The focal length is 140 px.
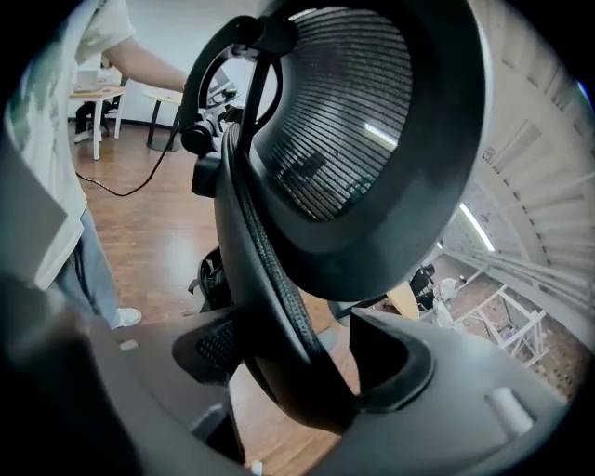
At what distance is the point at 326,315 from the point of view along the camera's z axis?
4.807 ft

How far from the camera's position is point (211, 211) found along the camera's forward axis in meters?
1.391
